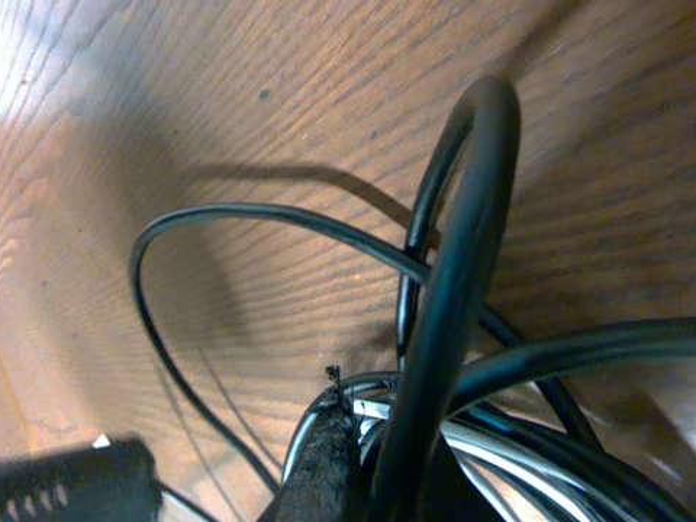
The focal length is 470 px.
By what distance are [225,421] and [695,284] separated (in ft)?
0.644

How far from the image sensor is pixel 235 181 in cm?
15.5

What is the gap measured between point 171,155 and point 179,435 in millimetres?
168

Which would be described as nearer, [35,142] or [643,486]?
[643,486]

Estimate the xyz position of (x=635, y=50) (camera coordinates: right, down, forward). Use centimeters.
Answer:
(4.4, -3.2, 7.0)

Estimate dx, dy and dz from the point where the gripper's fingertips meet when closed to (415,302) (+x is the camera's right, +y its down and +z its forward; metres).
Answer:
(0.014, -0.025, 0.017)

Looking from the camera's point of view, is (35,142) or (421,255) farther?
(35,142)

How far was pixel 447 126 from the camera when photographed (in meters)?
0.093

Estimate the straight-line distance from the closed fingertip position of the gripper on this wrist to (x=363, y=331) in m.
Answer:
0.040

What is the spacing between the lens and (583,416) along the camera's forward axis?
0.092 meters

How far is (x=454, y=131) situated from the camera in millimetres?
92

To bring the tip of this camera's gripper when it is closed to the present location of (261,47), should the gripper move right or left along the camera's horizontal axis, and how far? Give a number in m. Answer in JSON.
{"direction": "left", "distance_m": 0.025}

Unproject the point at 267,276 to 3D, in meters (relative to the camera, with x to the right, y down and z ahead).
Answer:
(-0.027, 0.005, 0.158)

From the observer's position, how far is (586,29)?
0.242 ft

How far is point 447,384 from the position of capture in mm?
59

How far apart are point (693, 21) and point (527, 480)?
0.283 ft

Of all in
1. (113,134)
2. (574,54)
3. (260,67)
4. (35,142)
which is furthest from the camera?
(35,142)

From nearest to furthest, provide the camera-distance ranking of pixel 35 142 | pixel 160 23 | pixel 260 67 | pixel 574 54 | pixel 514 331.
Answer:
pixel 574 54, pixel 514 331, pixel 260 67, pixel 160 23, pixel 35 142

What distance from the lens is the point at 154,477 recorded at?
17.5cm

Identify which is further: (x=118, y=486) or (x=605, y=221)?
(x=118, y=486)

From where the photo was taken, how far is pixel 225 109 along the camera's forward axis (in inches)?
5.84

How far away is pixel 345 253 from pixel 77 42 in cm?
17.6

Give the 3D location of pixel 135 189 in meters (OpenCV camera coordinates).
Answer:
(-0.096, -0.032, 0.213)

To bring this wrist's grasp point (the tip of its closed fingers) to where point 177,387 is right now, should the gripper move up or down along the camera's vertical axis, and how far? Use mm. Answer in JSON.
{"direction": "down", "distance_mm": 32}

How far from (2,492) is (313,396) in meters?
0.106

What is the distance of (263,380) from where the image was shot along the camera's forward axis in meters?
0.182

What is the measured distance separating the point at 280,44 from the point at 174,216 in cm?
9.4
